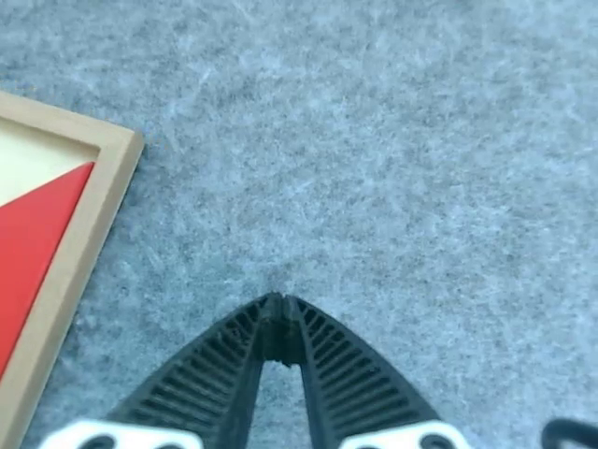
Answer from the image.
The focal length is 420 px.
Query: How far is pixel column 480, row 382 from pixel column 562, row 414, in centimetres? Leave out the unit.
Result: 2.4
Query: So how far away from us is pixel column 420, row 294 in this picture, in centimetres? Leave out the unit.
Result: 13.5
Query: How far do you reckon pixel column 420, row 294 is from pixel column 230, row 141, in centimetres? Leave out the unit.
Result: 8.4
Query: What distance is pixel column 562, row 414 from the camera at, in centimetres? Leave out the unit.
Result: 12.3
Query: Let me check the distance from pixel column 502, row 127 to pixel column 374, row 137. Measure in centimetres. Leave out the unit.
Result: 4.2
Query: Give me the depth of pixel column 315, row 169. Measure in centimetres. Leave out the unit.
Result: 14.7
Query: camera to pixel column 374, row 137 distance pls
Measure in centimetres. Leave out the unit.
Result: 14.6
